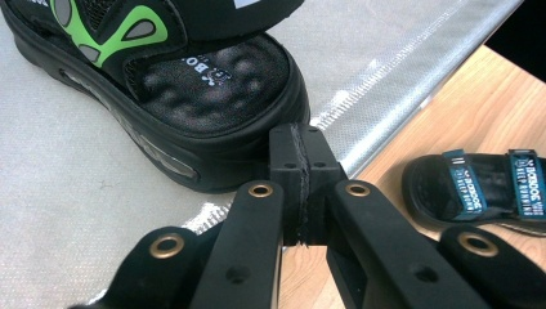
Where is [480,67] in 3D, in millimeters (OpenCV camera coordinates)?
(304, -128, 405)

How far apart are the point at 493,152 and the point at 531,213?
138mm

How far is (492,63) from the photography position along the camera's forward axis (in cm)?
40.9

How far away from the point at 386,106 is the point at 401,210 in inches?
8.24

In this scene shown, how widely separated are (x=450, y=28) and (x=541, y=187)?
17.4 cm

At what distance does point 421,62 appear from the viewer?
0.147 m

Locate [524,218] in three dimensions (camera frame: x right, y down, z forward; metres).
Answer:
(0.215, 0.054, 0.237)

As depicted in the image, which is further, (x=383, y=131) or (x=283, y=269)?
(x=283, y=269)

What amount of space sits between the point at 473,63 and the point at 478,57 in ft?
0.059

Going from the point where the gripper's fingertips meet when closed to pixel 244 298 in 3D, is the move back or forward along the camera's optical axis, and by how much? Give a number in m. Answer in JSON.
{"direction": "back", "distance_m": 0.060}

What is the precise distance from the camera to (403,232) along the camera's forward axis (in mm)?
61

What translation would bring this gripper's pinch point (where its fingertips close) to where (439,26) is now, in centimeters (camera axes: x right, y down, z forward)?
(9.1, -7.0, 5.2)

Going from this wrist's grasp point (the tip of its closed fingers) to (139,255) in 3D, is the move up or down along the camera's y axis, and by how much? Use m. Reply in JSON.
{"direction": "down", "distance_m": 0.025}

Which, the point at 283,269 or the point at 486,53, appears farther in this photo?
the point at 486,53

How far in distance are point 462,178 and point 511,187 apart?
3.7 centimetres

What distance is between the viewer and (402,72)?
0.146m

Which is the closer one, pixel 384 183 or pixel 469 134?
pixel 384 183

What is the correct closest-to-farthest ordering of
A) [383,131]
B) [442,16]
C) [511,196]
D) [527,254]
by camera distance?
[383,131] → [442,16] → [511,196] → [527,254]

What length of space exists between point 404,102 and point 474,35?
6.6 centimetres

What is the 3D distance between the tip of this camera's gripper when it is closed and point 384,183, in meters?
0.248

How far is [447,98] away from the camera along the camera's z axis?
0.378m

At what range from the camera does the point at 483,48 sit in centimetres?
42.2

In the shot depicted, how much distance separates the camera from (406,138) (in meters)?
0.347

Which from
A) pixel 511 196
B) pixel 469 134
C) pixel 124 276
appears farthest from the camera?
pixel 469 134

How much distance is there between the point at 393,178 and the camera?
0.323 m

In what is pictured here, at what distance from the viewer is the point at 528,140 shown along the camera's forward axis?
0.355 m

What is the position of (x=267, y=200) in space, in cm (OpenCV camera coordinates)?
(-0.2, 1.2, 7.3)
